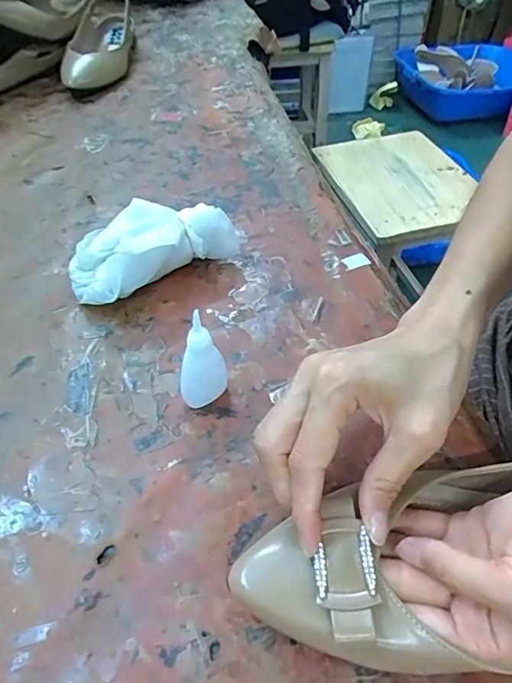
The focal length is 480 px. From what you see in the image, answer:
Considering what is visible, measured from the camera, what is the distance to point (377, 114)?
6.961 ft

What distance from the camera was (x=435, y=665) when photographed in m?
0.216

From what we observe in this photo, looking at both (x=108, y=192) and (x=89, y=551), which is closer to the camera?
(x=89, y=551)

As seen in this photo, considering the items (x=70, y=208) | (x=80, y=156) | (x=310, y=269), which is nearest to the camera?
(x=310, y=269)

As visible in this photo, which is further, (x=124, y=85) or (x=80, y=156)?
(x=124, y=85)

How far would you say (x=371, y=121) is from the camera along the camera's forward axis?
2.052m

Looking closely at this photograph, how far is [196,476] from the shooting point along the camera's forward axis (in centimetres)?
30.3

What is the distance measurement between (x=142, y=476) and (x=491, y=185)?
0.309m

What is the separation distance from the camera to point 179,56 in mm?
787

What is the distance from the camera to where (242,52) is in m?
0.791

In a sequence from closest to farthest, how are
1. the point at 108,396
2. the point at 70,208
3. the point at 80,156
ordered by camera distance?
1. the point at 108,396
2. the point at 70,208
3. the point at 80,156

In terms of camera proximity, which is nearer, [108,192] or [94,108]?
[108,192]

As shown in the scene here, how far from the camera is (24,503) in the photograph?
29.6cm

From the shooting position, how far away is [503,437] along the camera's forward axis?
0.379 metres

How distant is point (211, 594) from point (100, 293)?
233 millimetres

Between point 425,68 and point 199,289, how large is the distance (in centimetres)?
213.6

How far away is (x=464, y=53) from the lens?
1993 mm

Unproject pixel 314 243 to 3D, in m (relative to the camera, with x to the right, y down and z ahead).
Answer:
(0.055, -0.093, 0.456)

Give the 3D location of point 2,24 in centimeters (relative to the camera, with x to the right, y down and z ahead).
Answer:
(-37.7, -47.1, 72.0)

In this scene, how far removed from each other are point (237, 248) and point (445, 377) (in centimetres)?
25.5

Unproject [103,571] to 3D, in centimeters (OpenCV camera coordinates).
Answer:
(-8.4, 12.7, 26.7)

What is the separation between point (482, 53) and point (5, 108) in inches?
82.37

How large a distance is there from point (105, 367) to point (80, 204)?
0.239m
